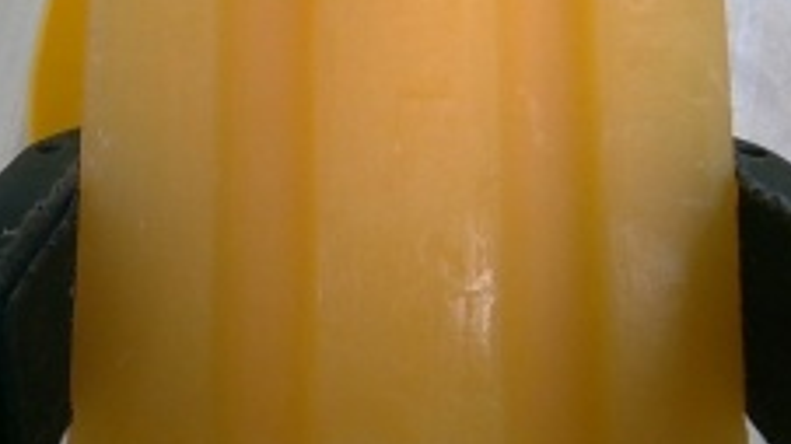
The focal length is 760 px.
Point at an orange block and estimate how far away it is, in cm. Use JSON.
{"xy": [404, 176], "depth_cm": 7.4}
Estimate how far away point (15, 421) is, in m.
0.067
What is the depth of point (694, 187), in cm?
7.6
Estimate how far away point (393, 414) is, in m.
0.072
